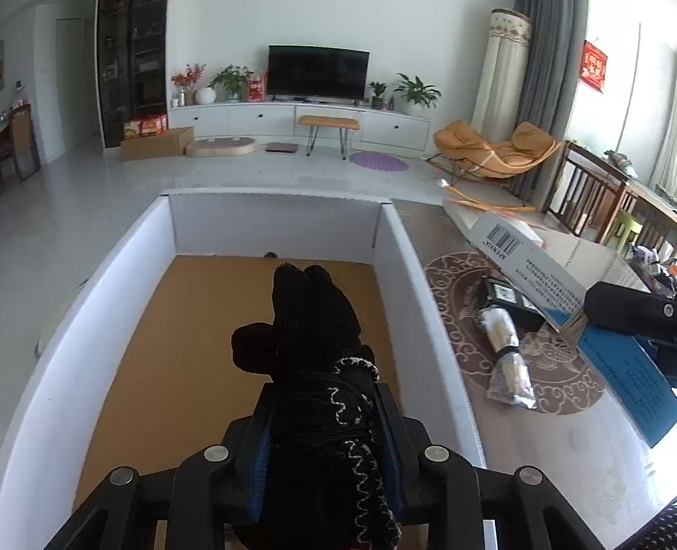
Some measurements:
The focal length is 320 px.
What's the 3D distance the patterned tabletop seen at (565,419) to point (379,61)? It may not be in the frame, in which case answer "absent".
That's roughly 311cm.

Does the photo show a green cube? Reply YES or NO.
NO

Tell me the distance between the camera and the black knitted glove. It may not be in the frame, in which case answer "absent".
Close to 12cm.

What's the spatial distance between point (495,82) and the white-walled cardboard box seen at (403,284)? It may not be in the frame, in which case answer "absent".
About 305cm, straight-line.

Does the photo show a television? Reply YES or NO.
YES

How far away does point (171,183) sit from the point where this was shot?
About 205cm.

Find the distance between point (261,137) and the camera.
It's about 273cm away.

